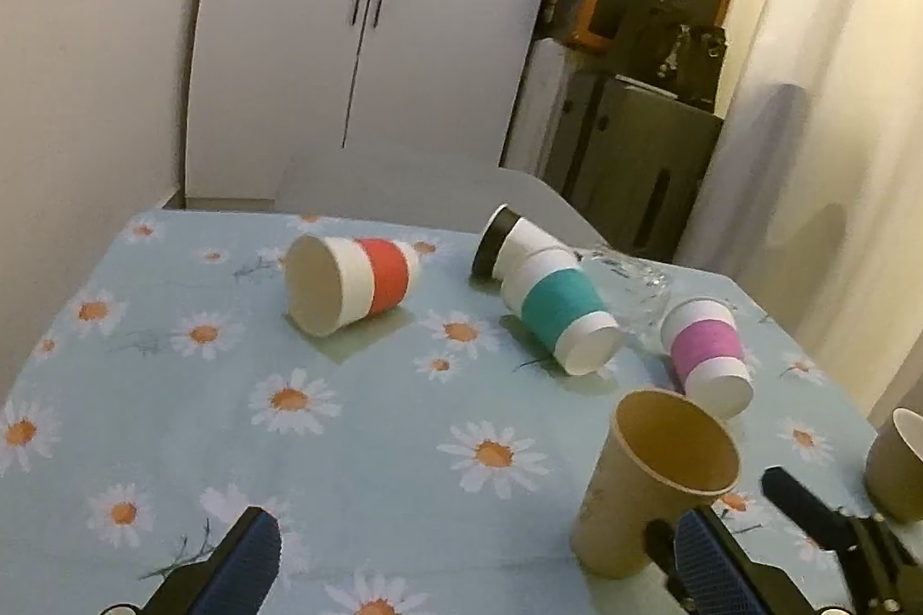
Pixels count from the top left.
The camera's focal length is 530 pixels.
Would the beige mug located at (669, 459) need a longer hook than the teal-banded cup to pull it in to the camera? no
Scanning the photo from top to bottom, which of the beige mug or the teal-banded cup would you reach last? the beige mug
Could the gripper sweep through the whole left half of the photo and hit the beige mug? no
Sharing only one half of the picture, left or right, which half would mostly leave out the beige mug? left
